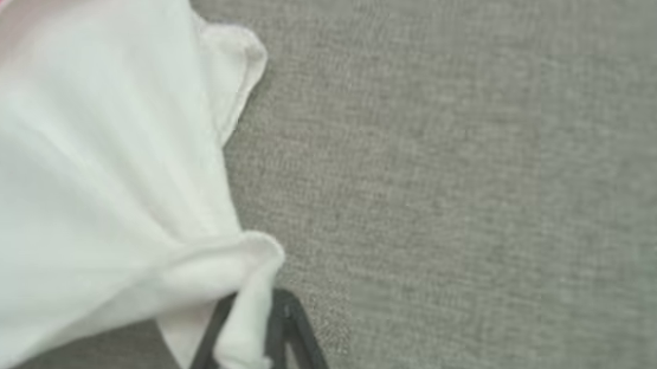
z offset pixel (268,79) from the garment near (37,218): 3 cm
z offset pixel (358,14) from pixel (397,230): 3 cm
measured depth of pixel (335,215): 14 cm
